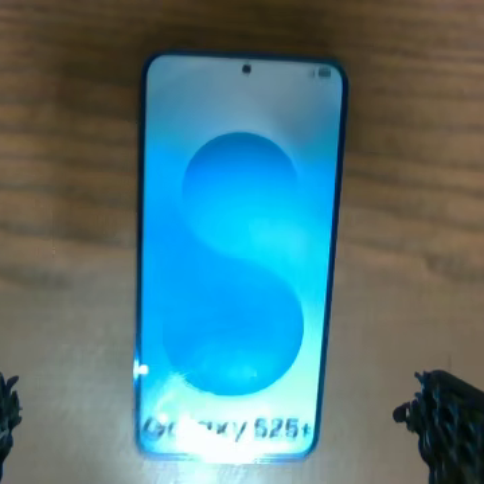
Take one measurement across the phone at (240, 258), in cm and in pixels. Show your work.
Actual size ≈ 7.3 cm
Edge pixels: (139, 254), (332, 262)
Size in the image = √((332 − 139)² + (262 − 254)²) = 193 px
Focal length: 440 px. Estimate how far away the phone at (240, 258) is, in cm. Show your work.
Depth = focal length × actual size / size in the image = 440 × 7.3 / 193 = 16.6 cm
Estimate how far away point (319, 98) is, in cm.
15.6
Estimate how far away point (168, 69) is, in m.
0.151
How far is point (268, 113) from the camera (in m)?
0.155
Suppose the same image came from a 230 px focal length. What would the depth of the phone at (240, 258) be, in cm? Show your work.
Depth = focal length × actual size / size in the image = 230 × 7.3 / 193 = 8.7 cm
